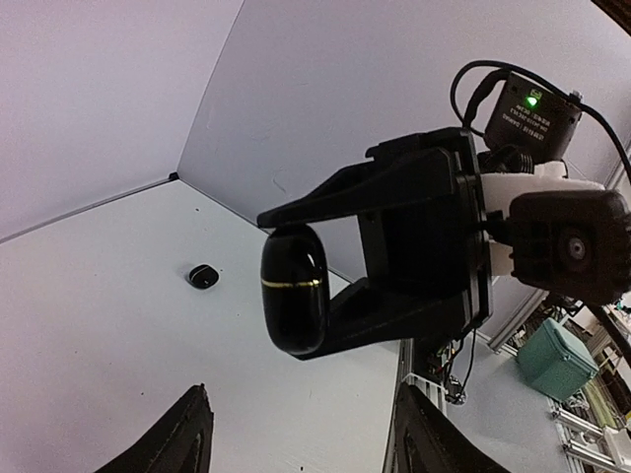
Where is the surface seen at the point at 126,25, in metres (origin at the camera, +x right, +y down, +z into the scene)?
(-0.314, -0.360, 0.452)

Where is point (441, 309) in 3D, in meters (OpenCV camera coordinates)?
(0.058, 0.034, 0.133)

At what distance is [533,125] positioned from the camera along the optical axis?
0.165m

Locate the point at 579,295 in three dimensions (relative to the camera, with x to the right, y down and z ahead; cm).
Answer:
(9.5, 2.2, 8.9)

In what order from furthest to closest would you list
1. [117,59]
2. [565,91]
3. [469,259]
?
[565,91]
[117,59]
[469,259]

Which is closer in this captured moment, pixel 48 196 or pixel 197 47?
pixel 48 196

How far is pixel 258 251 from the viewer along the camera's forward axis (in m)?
0.773

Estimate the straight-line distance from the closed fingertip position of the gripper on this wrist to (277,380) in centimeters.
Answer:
42.5

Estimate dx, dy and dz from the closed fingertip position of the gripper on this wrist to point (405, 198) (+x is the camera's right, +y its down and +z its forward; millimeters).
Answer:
(39, -65, 34)

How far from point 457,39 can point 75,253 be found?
2.916 feet

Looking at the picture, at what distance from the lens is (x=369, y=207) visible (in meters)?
0.128

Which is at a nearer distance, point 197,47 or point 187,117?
point 197,47

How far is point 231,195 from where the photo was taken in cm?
90.0

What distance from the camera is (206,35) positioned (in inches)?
26.60

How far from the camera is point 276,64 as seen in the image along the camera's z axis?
0.751m

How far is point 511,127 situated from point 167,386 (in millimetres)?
460

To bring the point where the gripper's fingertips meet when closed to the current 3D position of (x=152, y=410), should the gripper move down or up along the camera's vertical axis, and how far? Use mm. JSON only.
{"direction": "down", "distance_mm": 170}

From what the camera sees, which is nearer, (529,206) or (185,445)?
(185,445)

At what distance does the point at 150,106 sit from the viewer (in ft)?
2.147

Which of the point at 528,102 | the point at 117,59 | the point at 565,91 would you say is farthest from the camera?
the point at 565,91

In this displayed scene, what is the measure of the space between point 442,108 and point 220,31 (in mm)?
565

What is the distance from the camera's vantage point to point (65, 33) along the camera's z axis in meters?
0.351

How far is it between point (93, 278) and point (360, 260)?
2.062ft

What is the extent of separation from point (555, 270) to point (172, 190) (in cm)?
85.5

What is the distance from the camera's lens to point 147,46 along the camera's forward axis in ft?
1.746

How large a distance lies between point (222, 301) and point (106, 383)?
0.871 ft

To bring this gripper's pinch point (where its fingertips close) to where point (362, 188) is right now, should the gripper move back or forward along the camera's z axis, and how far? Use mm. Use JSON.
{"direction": "forward", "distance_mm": 36}
